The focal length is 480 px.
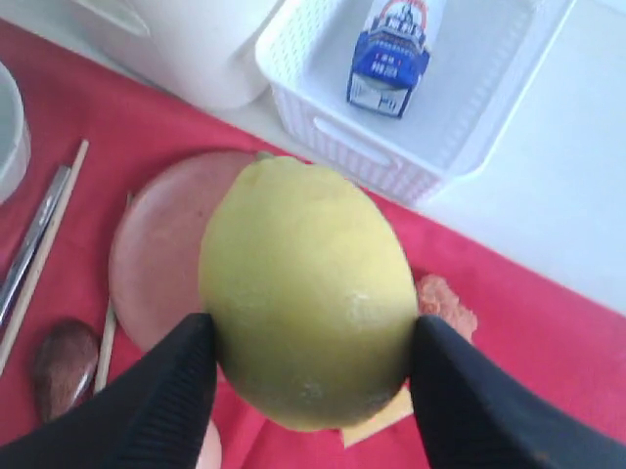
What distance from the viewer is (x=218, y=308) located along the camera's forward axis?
114 millimetres

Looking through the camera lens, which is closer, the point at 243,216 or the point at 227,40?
the point at 243,216

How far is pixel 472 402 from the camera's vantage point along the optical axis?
0.083 meters

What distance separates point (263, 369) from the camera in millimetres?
100

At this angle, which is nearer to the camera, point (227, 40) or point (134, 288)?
point (227, 40)

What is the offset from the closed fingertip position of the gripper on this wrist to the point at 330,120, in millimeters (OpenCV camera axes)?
(10, -89, 163)

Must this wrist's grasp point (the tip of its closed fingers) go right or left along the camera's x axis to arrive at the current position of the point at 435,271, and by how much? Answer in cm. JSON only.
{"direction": "right", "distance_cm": 8.4}

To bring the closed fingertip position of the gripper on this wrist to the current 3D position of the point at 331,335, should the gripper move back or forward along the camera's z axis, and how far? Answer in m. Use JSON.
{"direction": "back", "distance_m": 0.018}

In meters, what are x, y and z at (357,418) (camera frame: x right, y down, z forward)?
(0.007, 0.031, 0.073)

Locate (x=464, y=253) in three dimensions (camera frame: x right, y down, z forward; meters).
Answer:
(0.105, 0.026, 0.331)

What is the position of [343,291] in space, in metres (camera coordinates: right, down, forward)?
(0.007, 0.017, 0.104)

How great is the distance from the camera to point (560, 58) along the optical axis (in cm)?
38.0

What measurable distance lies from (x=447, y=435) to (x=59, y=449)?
67 millimetres

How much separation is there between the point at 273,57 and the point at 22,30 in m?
0.222

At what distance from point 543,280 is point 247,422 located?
30.3cm

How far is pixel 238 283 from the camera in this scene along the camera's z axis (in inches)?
4.31

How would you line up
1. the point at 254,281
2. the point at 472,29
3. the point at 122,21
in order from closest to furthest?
1. the point at 254,281
2. the point at 122,21
3. the point at 472,29

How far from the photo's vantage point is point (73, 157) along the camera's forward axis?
13.97 inches

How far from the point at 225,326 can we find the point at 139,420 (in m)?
0.038

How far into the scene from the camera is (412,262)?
331 mm

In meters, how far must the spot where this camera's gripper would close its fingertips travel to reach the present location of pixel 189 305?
0.220

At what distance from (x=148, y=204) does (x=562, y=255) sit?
29.2 cm

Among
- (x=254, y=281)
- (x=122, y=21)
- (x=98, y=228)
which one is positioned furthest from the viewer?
(x=98, y=228)

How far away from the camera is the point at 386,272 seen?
0.110m

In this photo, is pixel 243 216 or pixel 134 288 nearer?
pixel 243 216

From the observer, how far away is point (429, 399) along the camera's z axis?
0.103m

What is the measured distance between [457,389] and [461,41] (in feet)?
1.140
